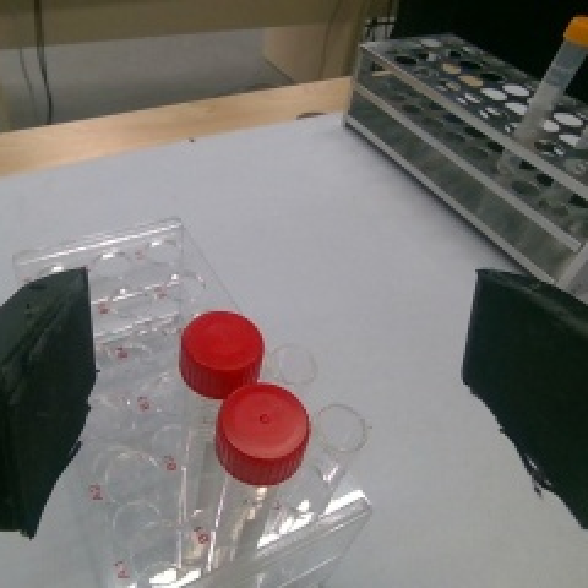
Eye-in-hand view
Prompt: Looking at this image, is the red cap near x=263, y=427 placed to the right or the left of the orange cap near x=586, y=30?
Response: left

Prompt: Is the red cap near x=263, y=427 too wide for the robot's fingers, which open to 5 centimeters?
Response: No.

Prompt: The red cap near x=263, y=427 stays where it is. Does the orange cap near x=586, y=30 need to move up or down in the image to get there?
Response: down

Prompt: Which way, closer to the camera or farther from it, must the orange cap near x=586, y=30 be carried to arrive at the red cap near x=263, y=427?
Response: closer

